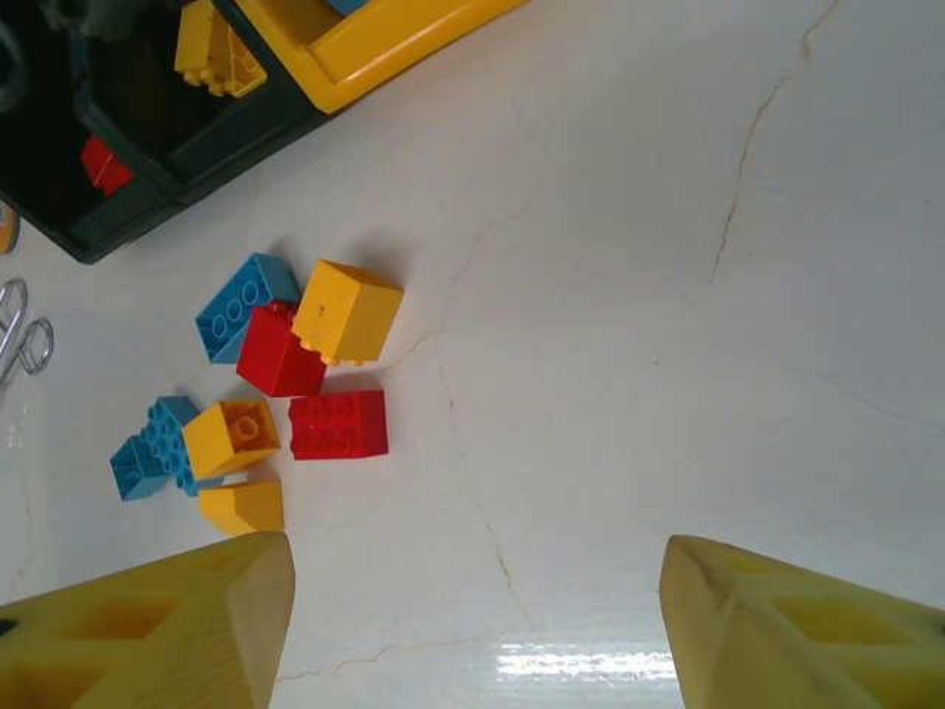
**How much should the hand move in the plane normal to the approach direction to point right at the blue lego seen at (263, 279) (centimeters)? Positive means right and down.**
-11.2, 3.0

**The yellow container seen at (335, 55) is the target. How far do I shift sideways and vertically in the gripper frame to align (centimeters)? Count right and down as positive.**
-6.4, -7.6

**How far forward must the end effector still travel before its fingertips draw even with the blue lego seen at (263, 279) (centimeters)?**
22.1

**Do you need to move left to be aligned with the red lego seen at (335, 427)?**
Yes.

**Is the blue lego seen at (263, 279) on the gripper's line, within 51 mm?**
No.

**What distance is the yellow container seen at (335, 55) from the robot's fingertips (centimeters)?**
24.3

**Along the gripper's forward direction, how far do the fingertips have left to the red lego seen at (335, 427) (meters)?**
0.165

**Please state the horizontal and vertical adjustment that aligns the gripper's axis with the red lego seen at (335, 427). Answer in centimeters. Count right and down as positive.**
-6.8, 8.5

